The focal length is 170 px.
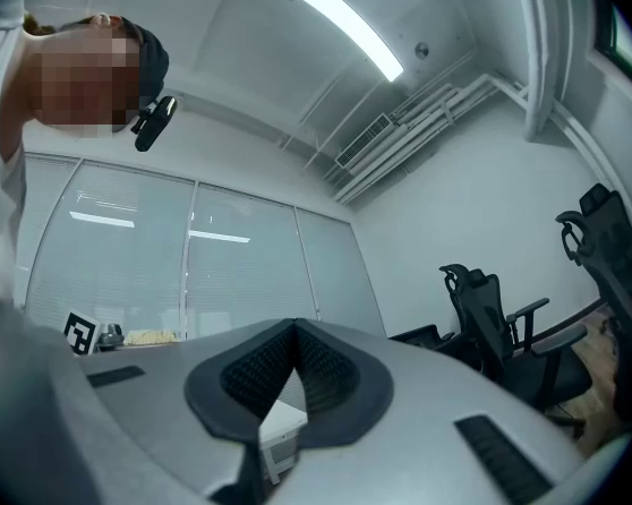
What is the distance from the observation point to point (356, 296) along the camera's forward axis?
81.61 inches

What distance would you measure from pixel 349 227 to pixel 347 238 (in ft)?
0.924

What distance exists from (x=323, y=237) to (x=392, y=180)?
5.026 feet

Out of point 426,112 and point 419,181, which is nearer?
point 426,112

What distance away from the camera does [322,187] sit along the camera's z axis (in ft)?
8.711

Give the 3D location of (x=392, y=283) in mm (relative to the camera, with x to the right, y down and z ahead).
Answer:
(1083, 447, 2349)

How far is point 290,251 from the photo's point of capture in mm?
1692

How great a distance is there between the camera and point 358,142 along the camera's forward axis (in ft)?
6.408

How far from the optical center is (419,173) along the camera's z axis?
7.162ft

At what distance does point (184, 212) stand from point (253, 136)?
172.1 cm

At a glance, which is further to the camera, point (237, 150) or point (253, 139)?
point (253, 139)

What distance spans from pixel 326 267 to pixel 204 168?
1690 mm

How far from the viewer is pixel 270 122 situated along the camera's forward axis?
72.19 inches

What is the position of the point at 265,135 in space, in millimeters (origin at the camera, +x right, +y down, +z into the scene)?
(-729, -1751, 2153)

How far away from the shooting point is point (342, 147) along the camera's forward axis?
2561 mm

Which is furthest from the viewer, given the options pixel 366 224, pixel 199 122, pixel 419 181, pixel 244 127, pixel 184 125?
pixel 366 224

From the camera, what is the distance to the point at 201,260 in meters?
1.088

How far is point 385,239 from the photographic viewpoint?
252.9 cm

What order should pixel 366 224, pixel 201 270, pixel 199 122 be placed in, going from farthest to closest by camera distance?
pixel 366 224
pixel 199 122
pixel 201 270

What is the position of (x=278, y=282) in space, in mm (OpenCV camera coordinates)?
(-326, 264, 1455)

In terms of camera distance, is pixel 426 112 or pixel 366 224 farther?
pixel 366 224

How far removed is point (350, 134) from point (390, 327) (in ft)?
9.588

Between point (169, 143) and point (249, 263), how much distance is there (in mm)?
1548
